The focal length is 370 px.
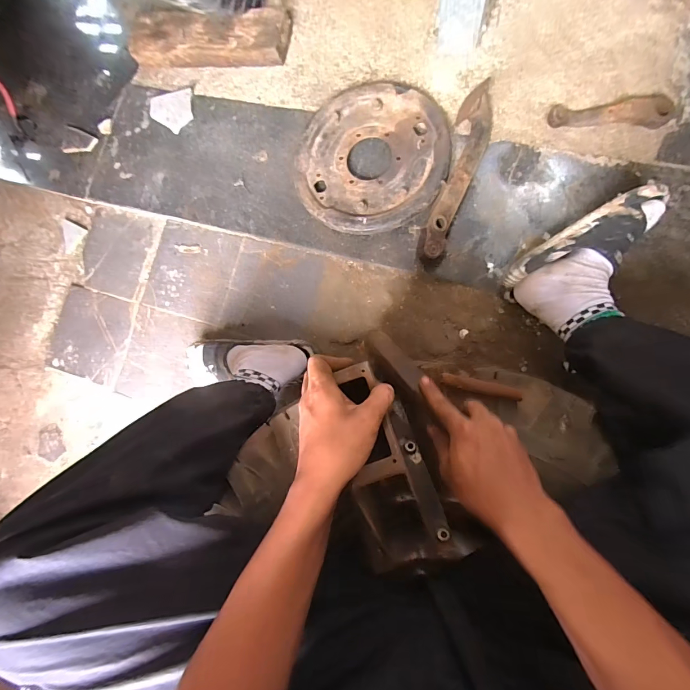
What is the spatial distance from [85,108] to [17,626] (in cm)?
95.9

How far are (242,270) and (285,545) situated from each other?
23.07 inches

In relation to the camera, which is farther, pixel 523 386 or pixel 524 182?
pixel 524 182

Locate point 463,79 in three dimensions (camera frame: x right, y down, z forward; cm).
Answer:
(22.2, -49.4, 70.6)

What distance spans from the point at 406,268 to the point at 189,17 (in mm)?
658

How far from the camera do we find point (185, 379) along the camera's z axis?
30.16 inches

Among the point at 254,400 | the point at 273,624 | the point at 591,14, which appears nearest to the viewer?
the point at 273,624

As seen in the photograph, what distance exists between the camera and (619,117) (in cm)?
63.3

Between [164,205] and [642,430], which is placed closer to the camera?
[642,430]

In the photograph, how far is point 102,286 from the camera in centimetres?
81.7

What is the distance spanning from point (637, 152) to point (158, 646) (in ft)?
3.131

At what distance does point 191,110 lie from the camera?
80.2cm

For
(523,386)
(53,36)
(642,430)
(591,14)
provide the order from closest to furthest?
(642,430), (523,386), (591,14), (53,36)

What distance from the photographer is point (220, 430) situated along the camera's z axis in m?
0.492

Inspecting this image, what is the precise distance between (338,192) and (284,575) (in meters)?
0.638

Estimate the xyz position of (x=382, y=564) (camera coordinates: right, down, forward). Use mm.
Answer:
(44, 256, 421)

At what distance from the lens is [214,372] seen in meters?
0.688

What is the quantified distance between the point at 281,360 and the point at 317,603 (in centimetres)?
35.7

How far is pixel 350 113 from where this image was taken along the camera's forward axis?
2.382ft

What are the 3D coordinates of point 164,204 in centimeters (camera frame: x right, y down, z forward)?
(-38.2, -29.7, 79.9)

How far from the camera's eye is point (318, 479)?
30.5cm

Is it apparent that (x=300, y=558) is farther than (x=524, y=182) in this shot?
No

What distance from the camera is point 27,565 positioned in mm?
311
